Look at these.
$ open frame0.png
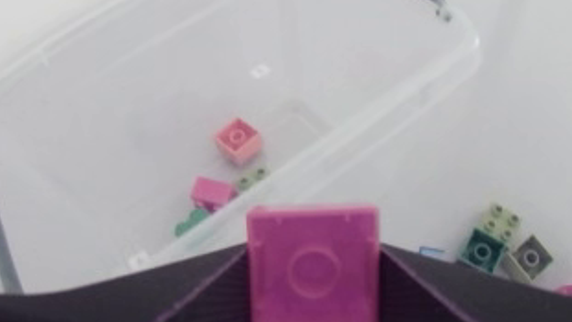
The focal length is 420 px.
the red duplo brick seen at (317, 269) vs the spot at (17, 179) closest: The red duplo brick seen at (317, 269)
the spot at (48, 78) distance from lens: 0.245 meters
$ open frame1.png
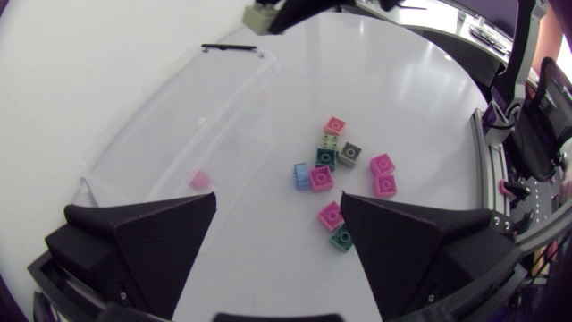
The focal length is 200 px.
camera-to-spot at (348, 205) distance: 0.097 meters
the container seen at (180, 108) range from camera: 0.321 meters
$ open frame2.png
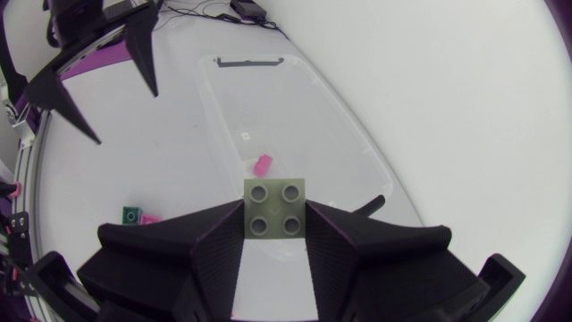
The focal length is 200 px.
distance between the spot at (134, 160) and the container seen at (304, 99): 0.333 meters
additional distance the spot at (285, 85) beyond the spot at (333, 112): 0.072 meters
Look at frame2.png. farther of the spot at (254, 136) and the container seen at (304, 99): The spot at (254, 136)
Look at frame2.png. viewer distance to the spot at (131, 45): 0.147 meters
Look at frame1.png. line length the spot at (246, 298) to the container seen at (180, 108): 0.323 meters
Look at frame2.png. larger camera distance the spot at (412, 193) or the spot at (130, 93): The spot at (412, 193)
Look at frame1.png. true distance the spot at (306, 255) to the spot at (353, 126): 0.251 meters
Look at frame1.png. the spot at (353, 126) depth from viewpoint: 0.374 meters
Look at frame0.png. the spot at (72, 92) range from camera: 0.264 meters
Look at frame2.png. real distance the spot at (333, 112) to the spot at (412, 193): 0.406 meters
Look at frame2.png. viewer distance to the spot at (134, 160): 0.312 meters
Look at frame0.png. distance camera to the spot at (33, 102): 0.248 meters
